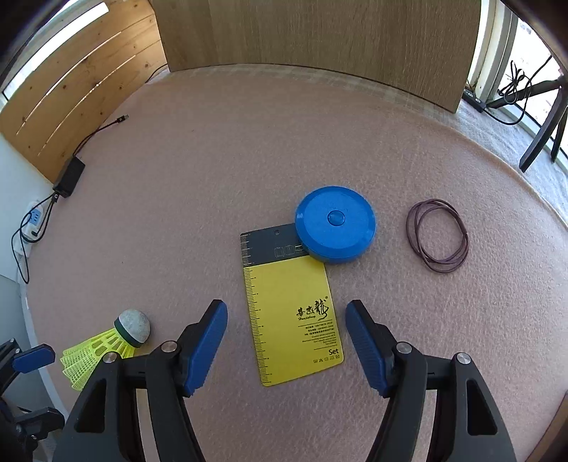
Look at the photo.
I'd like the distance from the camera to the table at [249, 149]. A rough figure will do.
~7 inches
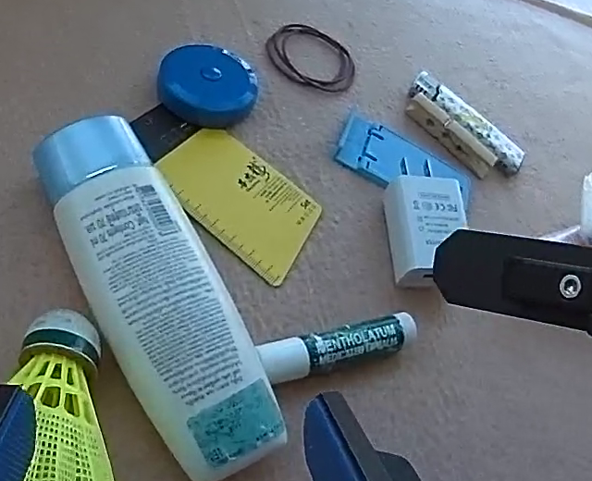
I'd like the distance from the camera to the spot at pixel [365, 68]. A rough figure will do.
~13 inches
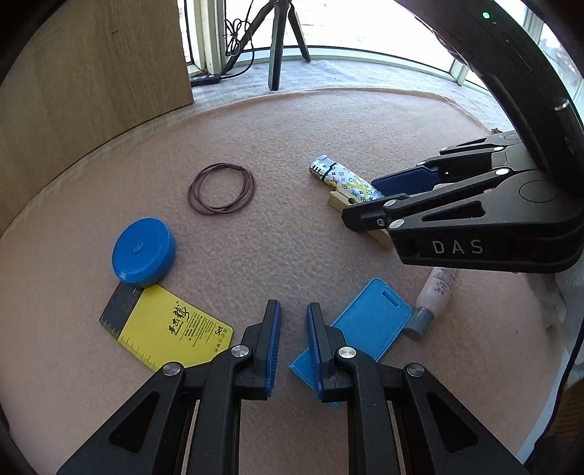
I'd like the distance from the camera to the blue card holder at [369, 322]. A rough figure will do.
~5 inches
